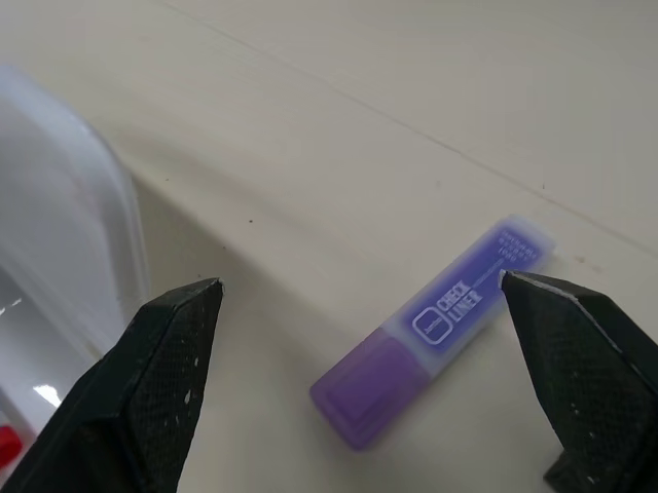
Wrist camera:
* **point (581, 408) camera range:** 70 millimeters
* **the purple marker at (433, 327) observed depth:** 151 millimeters
* **camera depth of point (343, 210):** 197 millimeters
* **the purple marker at (433, 327) ↔ point (196, 408) distance:** 97 millimeters
